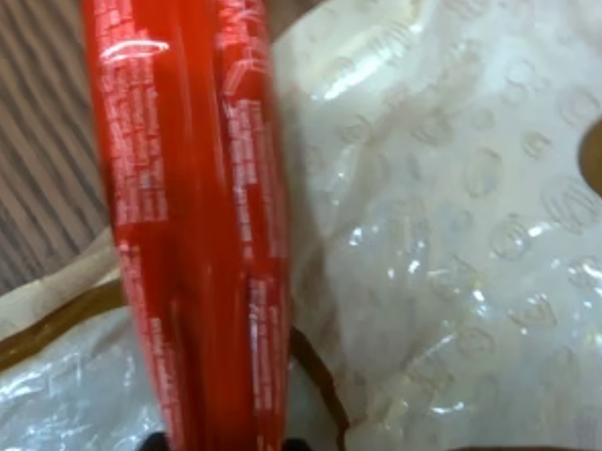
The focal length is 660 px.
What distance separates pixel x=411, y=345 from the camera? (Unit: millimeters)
93 mm

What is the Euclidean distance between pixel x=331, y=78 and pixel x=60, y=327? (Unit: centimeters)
5.6 cm

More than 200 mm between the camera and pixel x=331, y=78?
no

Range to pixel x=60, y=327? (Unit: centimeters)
9.6 cm

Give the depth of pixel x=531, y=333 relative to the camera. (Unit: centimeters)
8.9 cm

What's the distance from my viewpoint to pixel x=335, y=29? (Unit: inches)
4.2 in

